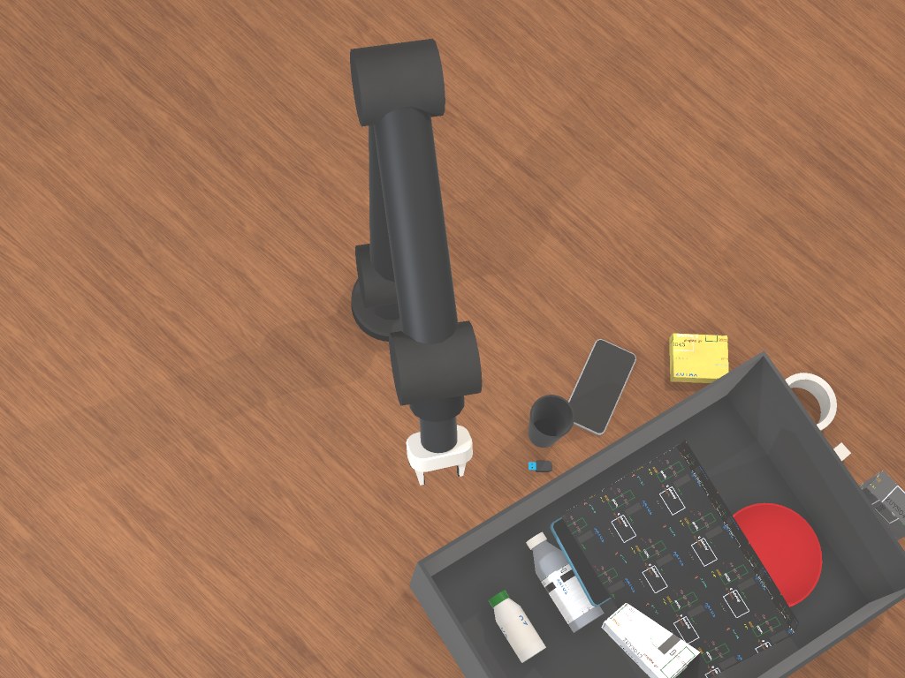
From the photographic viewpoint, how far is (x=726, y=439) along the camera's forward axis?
2.407 m

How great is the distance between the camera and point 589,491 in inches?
93.06

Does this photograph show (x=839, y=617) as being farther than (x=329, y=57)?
No

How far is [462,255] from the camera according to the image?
2.470 meters

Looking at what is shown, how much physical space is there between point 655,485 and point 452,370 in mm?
404

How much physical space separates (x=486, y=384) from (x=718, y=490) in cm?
40.1

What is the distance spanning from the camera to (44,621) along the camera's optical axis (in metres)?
2.241

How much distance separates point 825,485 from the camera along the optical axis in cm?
226.7

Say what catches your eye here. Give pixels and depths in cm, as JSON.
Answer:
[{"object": "box", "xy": [682, 561], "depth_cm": 213.3}, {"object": "cup", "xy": [550, 420], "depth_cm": 238.8}]

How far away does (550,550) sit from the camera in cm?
228.3

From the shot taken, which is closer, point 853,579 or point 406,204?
point 406,204

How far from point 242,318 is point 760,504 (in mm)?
862

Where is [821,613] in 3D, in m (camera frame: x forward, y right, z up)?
(2.334, 0.568, -0.423)

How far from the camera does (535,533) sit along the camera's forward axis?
2337 mm

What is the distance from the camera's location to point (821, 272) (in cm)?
251.1

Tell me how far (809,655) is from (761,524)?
0.293 metres

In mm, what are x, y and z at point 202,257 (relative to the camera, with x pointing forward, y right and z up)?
(2434, -401, 131)

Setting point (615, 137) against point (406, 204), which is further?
point (615, 137)
